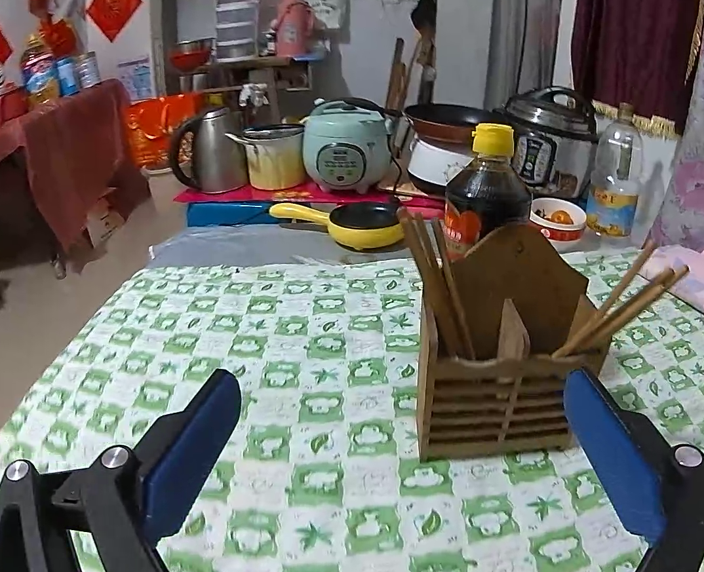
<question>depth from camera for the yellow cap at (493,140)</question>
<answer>Around 29.1 centimeters</answer>
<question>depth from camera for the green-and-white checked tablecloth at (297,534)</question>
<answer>Around 27.1 centimeters</answer>
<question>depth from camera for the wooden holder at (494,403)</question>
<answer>Around 29.3 centimeters</answer>
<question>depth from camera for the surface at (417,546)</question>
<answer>Around 25.9 centimeters</answer>
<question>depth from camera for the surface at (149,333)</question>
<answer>Around 50.2 centimeters</answer>
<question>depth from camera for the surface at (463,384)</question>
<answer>Around 28.8 centimeters</answer>
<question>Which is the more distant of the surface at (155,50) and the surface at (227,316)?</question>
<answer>The surface at (155,50)</answer>
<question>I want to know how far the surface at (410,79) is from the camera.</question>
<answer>Around 214.2 centimeters</answer>
